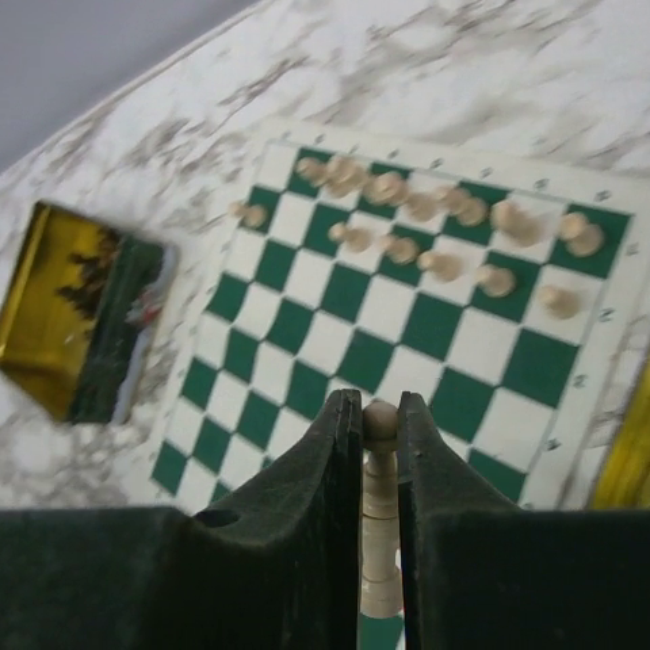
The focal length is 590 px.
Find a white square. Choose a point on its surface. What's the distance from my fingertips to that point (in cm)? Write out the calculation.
Where the fingertips would meet: pixel (383, 403), depth: about 14.9 cm
White square: pixel (513, 425), depth: about 32.6 cm
Ahead = object depth - fingertip depth = 32.6 - 14.9 = 17.7 cm
Right of the fingertips: about 6.6 cm
Down from the fingertips: about 3.5 cm
Total distance = sqrt(ahead^2 + right^2 + down^2) = sqrt(17.7^2 + 6.6^2 + 3.5^2) = 19.2 cm
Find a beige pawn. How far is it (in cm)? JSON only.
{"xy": [581, 233], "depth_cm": 29.6}
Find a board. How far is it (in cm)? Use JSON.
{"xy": [318, 318], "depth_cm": 41.5}
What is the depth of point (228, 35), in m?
0.528
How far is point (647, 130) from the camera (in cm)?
31.3
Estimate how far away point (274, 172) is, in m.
0.464
